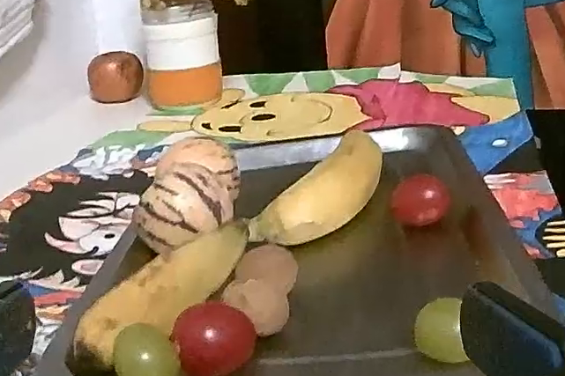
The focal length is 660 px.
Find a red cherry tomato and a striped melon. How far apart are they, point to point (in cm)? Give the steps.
Red cherry tomato: at (212, 338), depth ≈ 23.5 cm
Striped melon: at (188, 195), depth ≈ 33.5 cm
Offset in the image plane ≈ 4.7 cm
Depth offset = 33.5 - 23.5 = 10.0 cm
Distance = √(offset in the image plane² + depth offset²) = √(4.7² + 10.0²) = 11.0 cm
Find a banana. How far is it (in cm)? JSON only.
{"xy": [166, 289], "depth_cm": 27.3}
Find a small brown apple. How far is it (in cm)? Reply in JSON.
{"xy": [116, 77], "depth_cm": 74.0}
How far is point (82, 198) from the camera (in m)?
0.452
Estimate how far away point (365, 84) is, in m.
0.688
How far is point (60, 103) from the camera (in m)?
0.741
